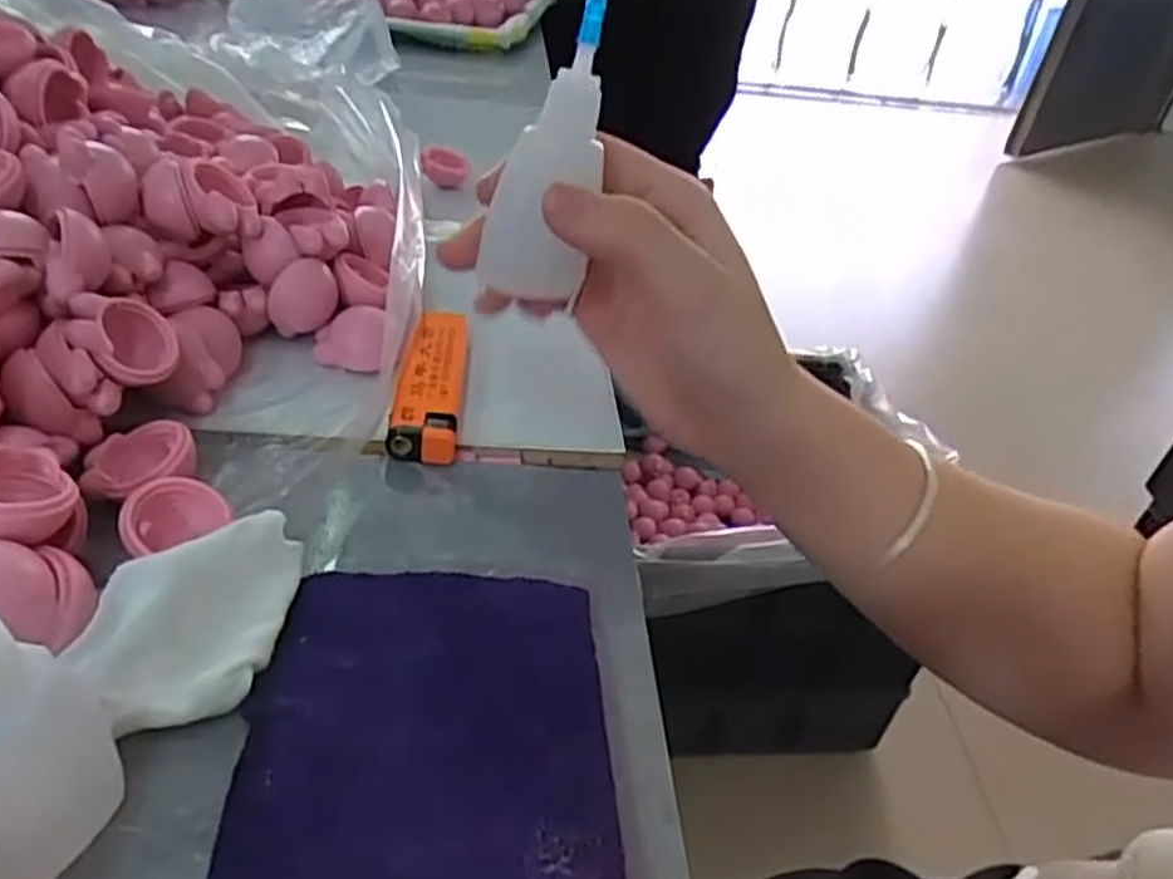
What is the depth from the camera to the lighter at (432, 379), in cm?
31.5
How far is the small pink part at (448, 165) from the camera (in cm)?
48.4
